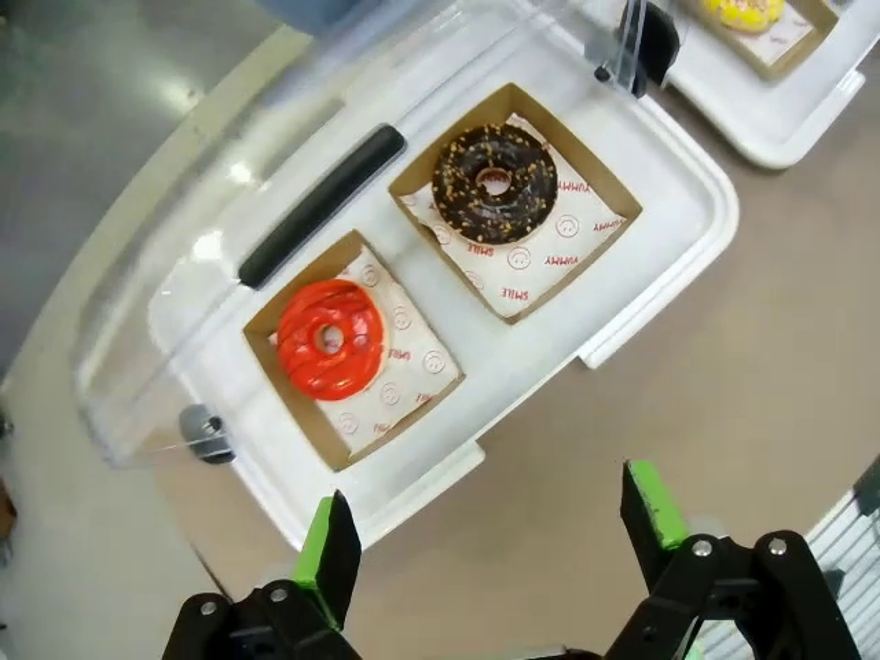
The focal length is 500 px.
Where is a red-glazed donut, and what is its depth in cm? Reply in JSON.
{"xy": [325, 374], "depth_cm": 37.2}
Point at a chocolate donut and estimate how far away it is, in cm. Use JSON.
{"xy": [487, 150], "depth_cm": 34.9}
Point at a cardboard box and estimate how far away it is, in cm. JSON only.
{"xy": [509, 102], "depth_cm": 35.5}
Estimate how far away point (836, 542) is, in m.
0.44
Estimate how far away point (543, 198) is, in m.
0.35
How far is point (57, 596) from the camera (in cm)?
138.7
